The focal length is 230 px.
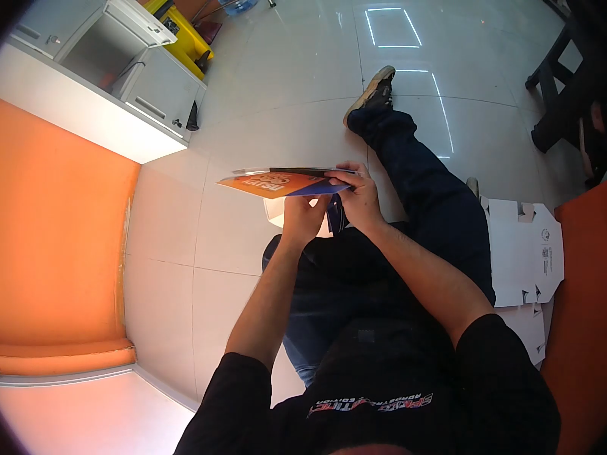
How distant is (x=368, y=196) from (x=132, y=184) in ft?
4.084

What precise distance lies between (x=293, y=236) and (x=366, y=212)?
13.0cm

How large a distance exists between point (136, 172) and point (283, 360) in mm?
1221

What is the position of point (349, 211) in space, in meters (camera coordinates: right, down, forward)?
(0.081, -0.027, 0.401)

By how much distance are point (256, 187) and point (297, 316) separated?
26.8 cm

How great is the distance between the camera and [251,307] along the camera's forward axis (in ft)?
1.179

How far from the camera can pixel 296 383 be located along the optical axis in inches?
17.51

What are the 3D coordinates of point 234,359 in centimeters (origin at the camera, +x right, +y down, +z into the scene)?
(-10.8, 20.5, 30.8)

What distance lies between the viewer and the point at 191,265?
2.568 feet

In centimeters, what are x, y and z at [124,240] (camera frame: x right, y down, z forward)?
(-95.4, 6.4, 96.4)

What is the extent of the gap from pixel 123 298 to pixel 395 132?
54.69 inches

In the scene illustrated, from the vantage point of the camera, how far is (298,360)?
0.452 meters

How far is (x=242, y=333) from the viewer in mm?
339

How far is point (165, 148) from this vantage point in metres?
2.200

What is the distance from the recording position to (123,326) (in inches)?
34.45

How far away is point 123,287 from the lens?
923 mm

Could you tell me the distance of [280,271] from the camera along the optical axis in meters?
0.369
